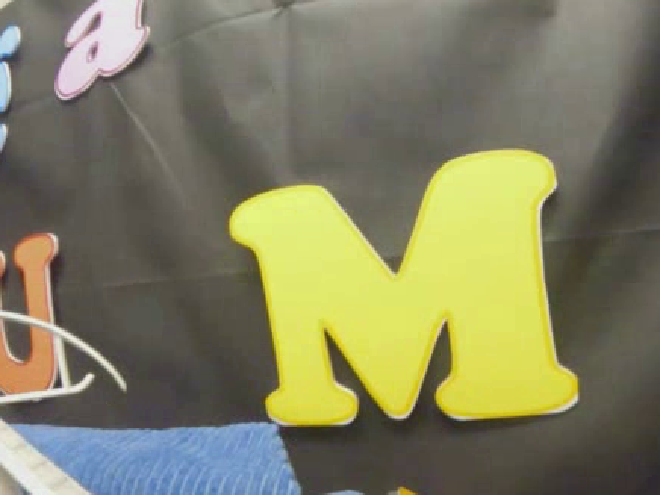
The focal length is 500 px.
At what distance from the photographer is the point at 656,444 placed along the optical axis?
37.6 centimetres

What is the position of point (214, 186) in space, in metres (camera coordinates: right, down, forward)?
(-0.144, -0.088, 0.584)

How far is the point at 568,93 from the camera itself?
440 millimetres

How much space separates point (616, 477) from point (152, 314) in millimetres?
609

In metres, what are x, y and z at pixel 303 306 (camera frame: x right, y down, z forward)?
(-0.029, 0.073, 0.520)

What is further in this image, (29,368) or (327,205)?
(29,368)

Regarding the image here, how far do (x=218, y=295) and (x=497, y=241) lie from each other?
12.91 inches

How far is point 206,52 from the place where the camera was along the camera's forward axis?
619mm

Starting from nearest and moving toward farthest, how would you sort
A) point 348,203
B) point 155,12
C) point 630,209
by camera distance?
point 630,209 → point 348,203 → point 155,12

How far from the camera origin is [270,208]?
54.1cm

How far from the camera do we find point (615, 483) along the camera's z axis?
15.30 inches

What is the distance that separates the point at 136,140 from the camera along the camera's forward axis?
636 millimetres

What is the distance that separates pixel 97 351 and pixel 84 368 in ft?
0.149

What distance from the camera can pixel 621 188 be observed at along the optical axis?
0.410m

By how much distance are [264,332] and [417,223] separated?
223 mm

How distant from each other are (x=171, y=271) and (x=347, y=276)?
0.786 feet

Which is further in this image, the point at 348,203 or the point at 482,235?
the point at 348,203

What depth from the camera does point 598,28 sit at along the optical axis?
43.0cm

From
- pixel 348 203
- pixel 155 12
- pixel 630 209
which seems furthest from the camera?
pixel 155 12

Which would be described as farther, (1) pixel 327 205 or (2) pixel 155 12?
(2) pixel 155 12

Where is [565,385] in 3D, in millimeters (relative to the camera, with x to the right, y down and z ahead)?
(233, 150, 415)

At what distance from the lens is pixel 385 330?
0.486 m

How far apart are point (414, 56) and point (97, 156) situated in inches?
18.66
